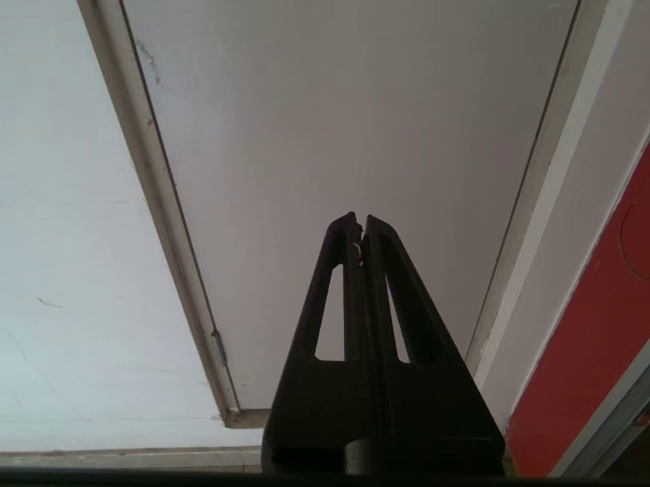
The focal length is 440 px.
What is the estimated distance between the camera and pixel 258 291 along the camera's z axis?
75.1 centimetres

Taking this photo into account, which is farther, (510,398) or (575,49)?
(510,398)

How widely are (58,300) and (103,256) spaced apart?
5.71 inches

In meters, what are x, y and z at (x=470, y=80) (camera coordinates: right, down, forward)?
(0.175, -0.197, 0.530)

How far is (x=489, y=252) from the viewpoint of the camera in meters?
0.71

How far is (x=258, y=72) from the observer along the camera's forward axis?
0.52 meters

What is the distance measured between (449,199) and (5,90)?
22.64 inches

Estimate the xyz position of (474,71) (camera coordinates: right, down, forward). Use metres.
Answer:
(0.179, -0.206, 0.525)

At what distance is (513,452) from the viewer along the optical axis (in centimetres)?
95.4

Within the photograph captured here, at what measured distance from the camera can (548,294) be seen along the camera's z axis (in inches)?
28.35

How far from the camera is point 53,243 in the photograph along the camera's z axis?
0.64 metres

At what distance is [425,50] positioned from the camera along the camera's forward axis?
50.7cm

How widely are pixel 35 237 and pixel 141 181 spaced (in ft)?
0.66

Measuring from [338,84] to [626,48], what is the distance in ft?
1.04

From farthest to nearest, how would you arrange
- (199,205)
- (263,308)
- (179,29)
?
(263,308)
(199,205)
(179,29)

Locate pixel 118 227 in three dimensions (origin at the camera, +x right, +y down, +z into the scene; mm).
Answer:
(-293, -23, 619)

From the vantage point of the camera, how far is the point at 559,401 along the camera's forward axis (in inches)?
30.02

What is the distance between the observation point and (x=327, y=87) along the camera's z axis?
53.0cm

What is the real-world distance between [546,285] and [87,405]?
3.087 ft

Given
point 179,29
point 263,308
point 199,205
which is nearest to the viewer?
point 179,29

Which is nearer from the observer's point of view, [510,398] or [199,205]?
[199,205]

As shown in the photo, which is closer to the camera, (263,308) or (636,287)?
(636,287)

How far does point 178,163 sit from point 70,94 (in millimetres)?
146
